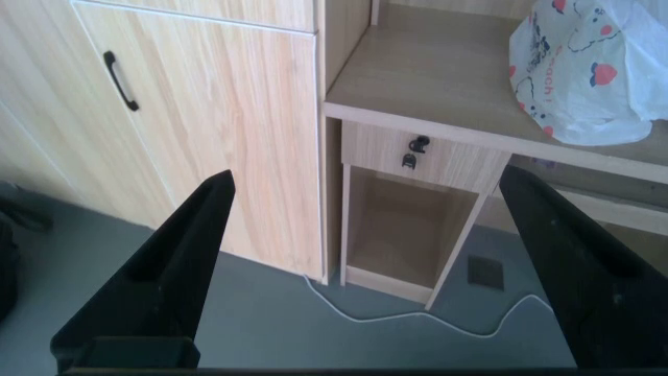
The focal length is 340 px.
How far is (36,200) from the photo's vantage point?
4.106 ft

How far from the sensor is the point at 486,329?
3.246 feet

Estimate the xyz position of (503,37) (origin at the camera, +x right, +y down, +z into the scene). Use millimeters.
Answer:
(368, -334, 722)

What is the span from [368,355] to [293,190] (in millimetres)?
526

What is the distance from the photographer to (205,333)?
96.7 centimetres

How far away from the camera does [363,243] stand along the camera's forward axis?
40.47 inches

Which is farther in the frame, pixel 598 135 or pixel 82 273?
pixel 82 273

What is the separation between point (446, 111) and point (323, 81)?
0.21 metres

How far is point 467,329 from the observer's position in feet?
3.25

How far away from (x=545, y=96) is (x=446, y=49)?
0.869ft

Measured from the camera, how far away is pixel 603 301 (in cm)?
8.0

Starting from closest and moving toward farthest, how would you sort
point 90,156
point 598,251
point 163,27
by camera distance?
point 598,251 → point 163,27 → point 90,156

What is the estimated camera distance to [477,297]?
104.7cm

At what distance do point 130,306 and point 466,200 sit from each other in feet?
2.55

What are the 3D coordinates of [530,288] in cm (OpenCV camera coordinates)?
(62.3, 29.3, 106.0)

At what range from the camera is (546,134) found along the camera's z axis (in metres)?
0.52

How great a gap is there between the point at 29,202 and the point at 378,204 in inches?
49.21

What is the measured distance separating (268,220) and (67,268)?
741 millimetres

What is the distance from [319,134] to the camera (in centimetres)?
62.5

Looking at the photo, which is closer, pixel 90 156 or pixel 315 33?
pixel 315 33

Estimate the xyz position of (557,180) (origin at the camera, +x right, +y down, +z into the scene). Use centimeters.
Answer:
(39.5, -2.5, 59.1)

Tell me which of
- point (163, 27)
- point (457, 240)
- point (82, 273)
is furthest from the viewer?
point (82, 273)

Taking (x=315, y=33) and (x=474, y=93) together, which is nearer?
(x=315, y=33)
